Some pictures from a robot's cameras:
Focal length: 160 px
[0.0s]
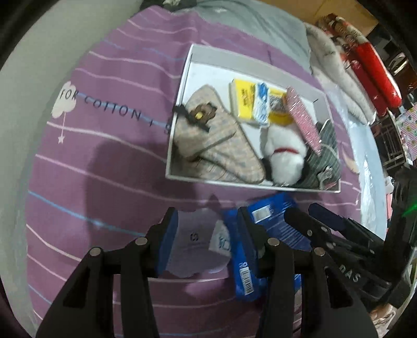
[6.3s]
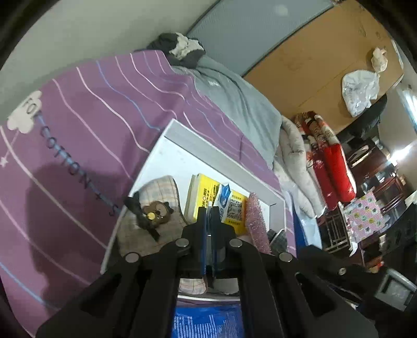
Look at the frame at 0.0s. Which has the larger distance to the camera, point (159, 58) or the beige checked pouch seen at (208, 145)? Point (159, 58).
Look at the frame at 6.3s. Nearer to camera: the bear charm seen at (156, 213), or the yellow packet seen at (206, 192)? The bear charm.
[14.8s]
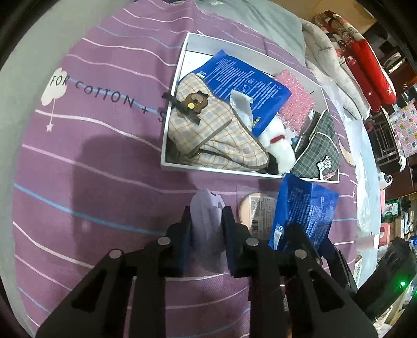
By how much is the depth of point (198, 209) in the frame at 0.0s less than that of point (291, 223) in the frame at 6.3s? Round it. 7 inches.
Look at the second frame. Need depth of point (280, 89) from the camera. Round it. 32 inches.
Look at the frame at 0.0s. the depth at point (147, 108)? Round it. 7 inches.
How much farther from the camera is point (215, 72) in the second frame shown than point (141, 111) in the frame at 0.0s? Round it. 16 inches.
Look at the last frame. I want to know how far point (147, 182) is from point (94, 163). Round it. 2 inches.
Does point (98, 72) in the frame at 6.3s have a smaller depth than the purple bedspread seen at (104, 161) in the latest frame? No.
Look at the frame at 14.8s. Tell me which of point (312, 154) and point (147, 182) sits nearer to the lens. Point (147, 182).
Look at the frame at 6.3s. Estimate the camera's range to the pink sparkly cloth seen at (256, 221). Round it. 8 inches.
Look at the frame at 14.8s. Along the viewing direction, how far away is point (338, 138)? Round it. 9 inches.
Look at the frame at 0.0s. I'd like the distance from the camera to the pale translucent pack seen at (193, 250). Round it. 5 inches.
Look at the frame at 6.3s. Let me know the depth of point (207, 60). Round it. 26 inches.
